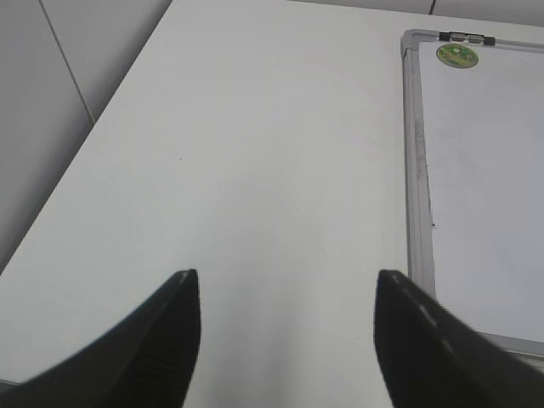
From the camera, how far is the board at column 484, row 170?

~45.4 centimeters.

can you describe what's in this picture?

a mostly bare white surface fills the view, with part of a grey-framed white panel on the right side. there's a small green oval thing and a dark marker-like item near the panel's top edge. two dark, blurry gripper fingers poke in from the bottom corners.

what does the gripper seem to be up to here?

it's hard to tell, but the open, empty gripper may be about to do something with the framed white panel or the small items at its top edge.

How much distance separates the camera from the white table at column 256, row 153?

~47.2 centimeters.

